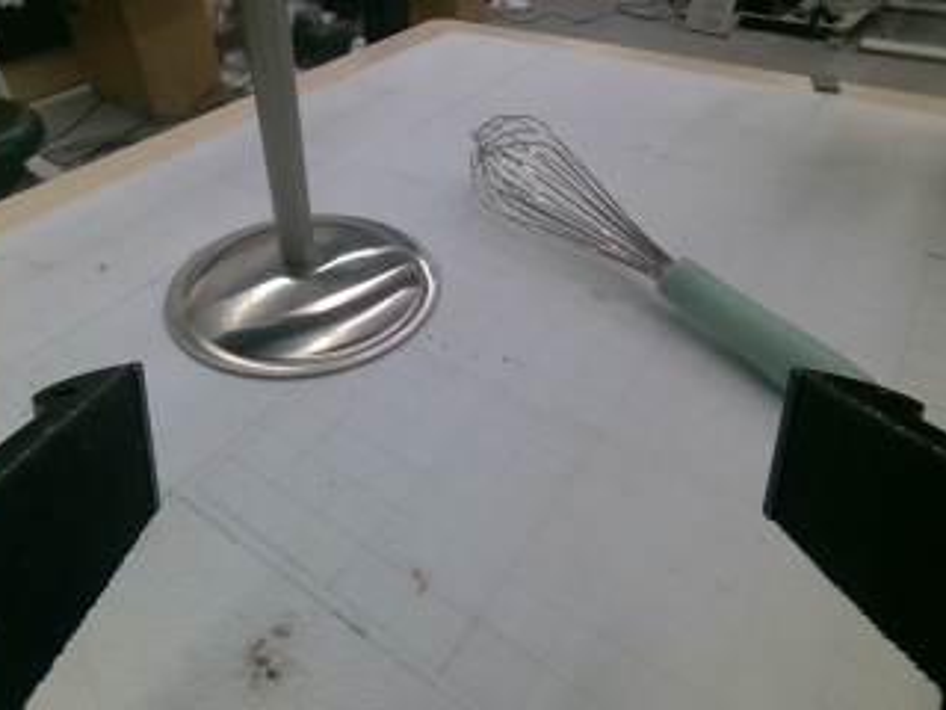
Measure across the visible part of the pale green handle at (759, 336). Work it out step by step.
Actual span ≈ 2.4 cm
Opposite edges: (746, 359), (774, 314)
Apparent span = √((774 - 746)² + (359 - 314)²) = 53 px
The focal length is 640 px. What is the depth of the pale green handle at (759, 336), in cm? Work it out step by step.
Depth = focal length × actual span / apparent span = 640 × 2.4 / 53 = 29.0 cm
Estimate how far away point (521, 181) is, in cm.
43.8
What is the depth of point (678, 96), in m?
0.552
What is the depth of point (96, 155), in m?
2.011
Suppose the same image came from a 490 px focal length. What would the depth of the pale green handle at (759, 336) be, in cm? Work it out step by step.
Depth = focal length × actual span / apparent span = 490 × 2.4 / 53 = 22.2 cm
